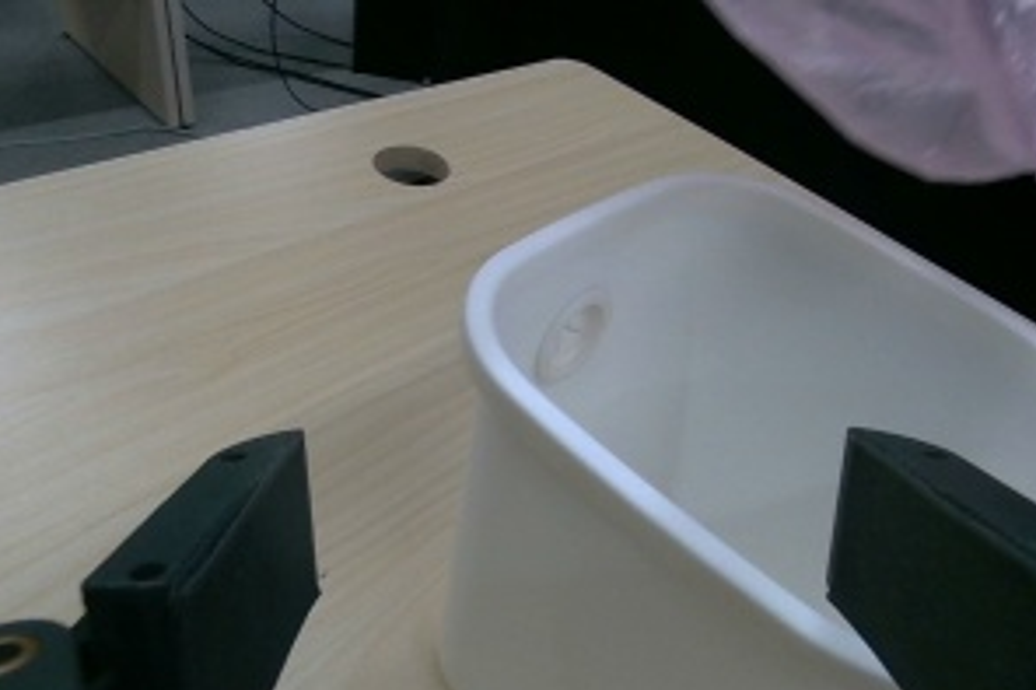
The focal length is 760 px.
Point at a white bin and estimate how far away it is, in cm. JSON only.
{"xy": [701, 323], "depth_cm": 23.7}
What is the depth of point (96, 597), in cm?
6.4
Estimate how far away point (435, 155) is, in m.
0.506
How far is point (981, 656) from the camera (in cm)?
7.2
